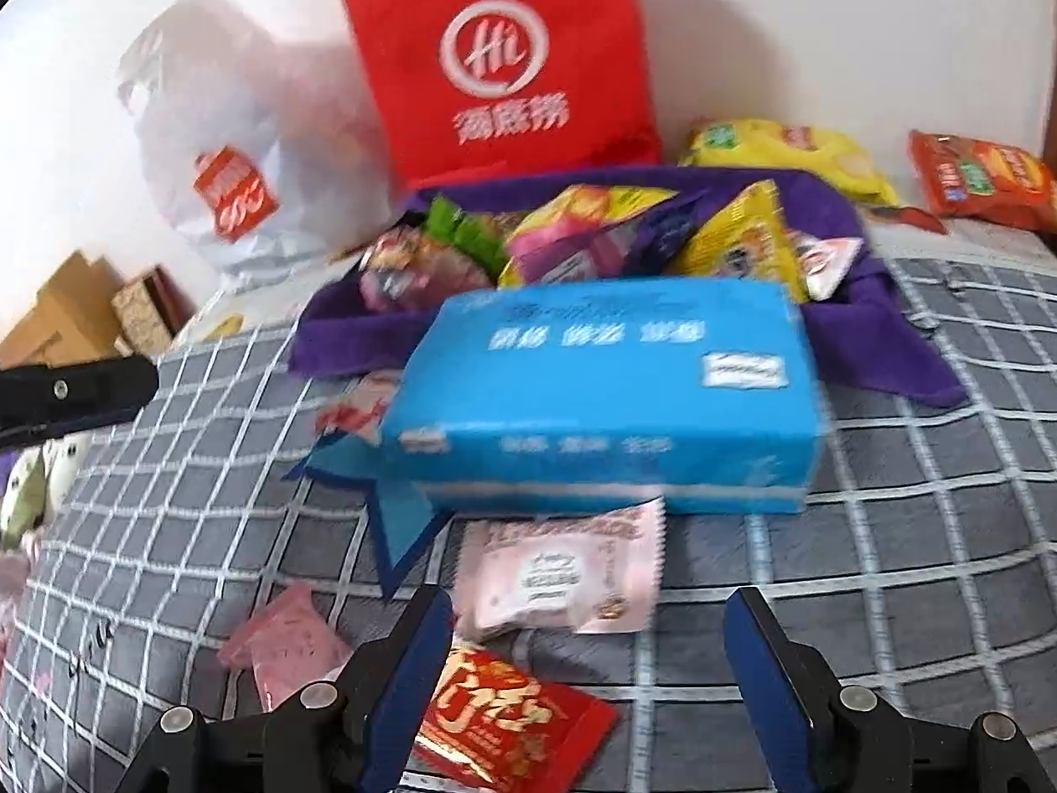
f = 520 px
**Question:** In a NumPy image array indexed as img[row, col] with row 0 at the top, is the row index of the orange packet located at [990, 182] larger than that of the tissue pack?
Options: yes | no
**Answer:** no

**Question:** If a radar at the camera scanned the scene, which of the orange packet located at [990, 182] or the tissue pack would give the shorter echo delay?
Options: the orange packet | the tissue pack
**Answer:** the tissue pack

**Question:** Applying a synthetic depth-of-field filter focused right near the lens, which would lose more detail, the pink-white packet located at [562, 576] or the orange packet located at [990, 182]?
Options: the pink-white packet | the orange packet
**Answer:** the orange packet

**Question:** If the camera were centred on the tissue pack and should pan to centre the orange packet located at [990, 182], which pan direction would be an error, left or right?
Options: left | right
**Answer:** left

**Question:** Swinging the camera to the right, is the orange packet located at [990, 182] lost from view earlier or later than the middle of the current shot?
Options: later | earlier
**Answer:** later

